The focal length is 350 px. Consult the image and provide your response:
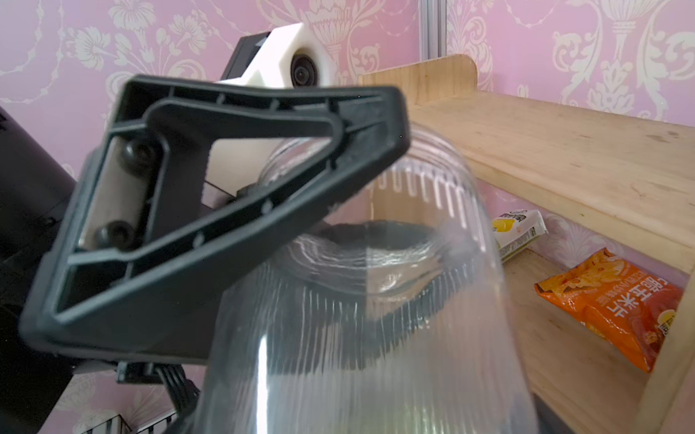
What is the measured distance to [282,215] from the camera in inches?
2.76

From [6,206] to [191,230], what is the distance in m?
0.112

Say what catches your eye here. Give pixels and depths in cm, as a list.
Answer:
- orange snack bag [612,304]: 36.1 cm

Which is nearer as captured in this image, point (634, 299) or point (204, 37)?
point (634, 299)

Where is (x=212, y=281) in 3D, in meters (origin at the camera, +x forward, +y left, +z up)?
(0.075, 0.028, -0.013)

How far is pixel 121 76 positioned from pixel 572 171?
1.794 feet

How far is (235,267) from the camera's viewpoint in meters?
0.074

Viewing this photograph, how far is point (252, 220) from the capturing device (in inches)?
2.96

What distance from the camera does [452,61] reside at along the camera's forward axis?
50.5 cm

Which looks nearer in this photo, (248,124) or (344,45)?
(248,124)

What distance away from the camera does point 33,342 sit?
7.6cm

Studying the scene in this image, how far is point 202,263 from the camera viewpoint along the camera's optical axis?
0.070 m

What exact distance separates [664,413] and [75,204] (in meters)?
0.313

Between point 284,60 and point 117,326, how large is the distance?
0.401 ft

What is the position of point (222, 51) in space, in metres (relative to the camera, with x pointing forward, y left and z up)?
(0.525, 0.184, 0.229)

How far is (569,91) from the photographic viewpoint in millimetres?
479

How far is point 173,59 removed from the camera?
502mm

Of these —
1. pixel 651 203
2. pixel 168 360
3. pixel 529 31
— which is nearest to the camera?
pixel 168 360
